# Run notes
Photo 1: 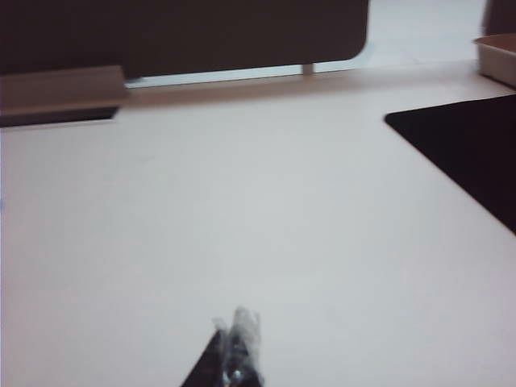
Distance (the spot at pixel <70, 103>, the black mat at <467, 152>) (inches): 24.6
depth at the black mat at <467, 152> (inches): 16.0
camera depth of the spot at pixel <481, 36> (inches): 25.3
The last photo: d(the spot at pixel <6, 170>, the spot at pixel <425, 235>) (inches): 19.3
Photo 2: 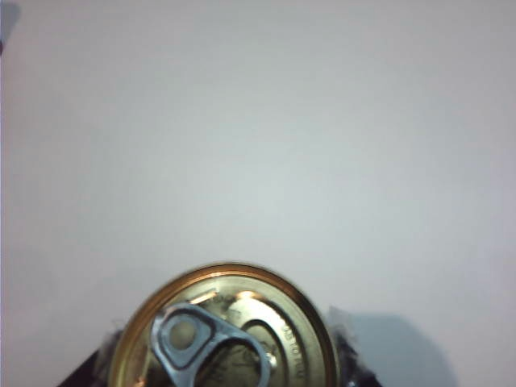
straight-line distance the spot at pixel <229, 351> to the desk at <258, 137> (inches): 5.0
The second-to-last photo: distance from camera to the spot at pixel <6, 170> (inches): 18.3
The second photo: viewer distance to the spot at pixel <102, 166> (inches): 7.9
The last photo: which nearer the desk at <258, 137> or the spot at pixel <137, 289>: spot at pixel <137, 289>
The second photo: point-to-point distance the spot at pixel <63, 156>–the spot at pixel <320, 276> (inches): 6.1
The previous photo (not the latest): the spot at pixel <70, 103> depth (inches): 25.6
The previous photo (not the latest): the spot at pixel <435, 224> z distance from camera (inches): 12.5
